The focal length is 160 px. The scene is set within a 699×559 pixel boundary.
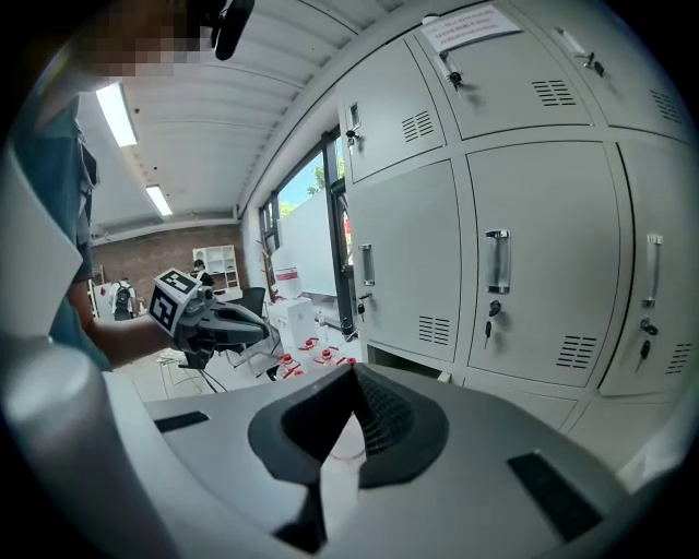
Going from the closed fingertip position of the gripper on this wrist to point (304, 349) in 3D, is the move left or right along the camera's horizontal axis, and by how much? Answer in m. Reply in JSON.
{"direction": "left", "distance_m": 0.406}

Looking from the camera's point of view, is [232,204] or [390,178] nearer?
[390,178]

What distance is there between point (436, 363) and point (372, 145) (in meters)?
0.573

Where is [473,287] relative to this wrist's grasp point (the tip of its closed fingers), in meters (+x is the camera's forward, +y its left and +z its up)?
(0.165, -0.235, 0.039)

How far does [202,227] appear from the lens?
335.8 centimetres

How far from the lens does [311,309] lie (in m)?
1.623

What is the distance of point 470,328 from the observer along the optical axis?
0.283 meters

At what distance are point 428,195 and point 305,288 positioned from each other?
2.403 meters

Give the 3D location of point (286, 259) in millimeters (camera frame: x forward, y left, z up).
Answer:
(1485, 616, 197)

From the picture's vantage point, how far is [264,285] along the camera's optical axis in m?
3.684

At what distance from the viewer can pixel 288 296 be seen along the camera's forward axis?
1542 millimetres

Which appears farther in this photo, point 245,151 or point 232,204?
point 232,204

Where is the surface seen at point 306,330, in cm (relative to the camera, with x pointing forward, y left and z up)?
(157.5, 45.7, -49.9)

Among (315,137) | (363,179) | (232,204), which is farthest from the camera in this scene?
(232,204)

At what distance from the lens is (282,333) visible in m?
1.605

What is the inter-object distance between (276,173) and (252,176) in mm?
785

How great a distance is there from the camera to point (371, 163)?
38.1 centimetres

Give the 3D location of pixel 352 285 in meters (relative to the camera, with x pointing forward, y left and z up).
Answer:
(1.819, 0.001, -0.059)

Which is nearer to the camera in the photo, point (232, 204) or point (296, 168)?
point (296, 168)

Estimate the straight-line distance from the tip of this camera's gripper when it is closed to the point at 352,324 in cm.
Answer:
179.2

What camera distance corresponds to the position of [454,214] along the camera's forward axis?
0.273 meters

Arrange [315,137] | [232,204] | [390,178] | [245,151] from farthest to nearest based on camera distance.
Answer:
[232,204] → [245,151] → [315,137] → [390,178]

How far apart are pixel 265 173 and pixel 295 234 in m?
1.175

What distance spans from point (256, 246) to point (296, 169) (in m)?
2.211

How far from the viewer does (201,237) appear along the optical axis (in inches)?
132.24

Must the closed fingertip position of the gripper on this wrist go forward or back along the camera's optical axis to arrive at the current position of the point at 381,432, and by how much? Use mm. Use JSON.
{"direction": "back", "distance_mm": 40}

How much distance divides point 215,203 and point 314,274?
11.762 ft
